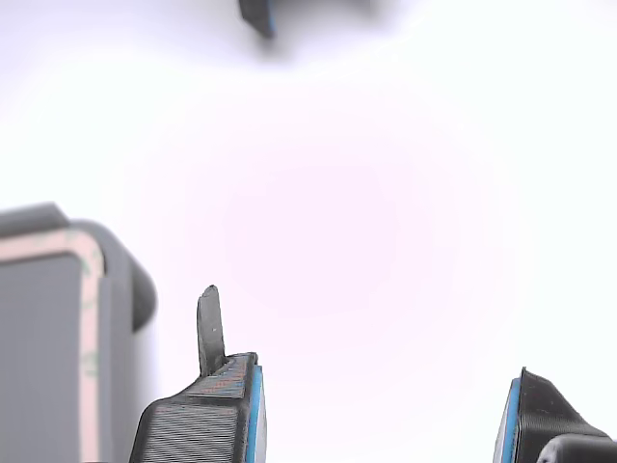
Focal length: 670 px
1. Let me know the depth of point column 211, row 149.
37.5 cm
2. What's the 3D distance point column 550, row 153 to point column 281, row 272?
16.7 cm
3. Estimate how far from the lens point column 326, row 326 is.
32.8 cm
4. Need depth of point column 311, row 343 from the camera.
32.5 cm
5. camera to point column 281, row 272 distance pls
34.2 cm
